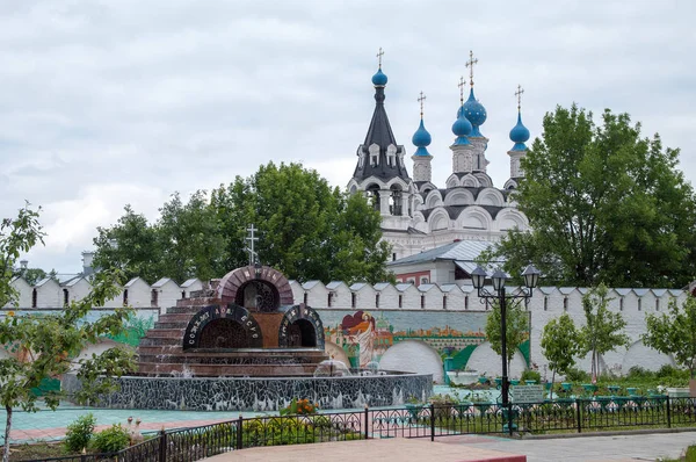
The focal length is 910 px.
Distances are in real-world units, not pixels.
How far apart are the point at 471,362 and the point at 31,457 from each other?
17.6 meters

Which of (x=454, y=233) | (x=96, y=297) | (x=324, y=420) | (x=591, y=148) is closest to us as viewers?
(x=96, y=297)

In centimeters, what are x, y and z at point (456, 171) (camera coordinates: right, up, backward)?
(848, 467, -7088)

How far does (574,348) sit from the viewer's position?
2025 centimetres

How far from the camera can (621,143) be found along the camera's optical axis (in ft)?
108

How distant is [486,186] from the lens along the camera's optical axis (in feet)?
232

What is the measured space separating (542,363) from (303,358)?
33.9 feet

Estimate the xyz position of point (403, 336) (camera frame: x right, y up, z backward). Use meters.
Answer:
(1.55, -2.96, -25.55)

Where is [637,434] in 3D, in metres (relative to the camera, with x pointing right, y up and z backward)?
(4.52, -3.18, -14.16)

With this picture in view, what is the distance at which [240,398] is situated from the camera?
17.1 metres

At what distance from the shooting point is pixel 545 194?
107 feet

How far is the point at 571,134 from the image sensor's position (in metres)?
33.1

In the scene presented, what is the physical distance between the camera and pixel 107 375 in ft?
33.1

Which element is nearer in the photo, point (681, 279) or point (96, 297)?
point (96, 297)

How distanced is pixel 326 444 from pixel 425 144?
6451 cm

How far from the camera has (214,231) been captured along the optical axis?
34438mm

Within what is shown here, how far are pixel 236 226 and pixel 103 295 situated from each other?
28.2m

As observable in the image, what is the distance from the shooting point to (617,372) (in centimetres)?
2848

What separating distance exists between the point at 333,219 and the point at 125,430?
95.6 feet

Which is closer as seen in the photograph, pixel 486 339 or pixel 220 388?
pixel 220 388

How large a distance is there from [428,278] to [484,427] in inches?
1175

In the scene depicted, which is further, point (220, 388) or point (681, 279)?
point (681, 279)

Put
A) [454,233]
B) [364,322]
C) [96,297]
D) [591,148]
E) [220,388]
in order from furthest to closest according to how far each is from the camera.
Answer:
1. [454,233]
2. [591,148]
3. [364,322]
4. [220,388]
5. [96,297]
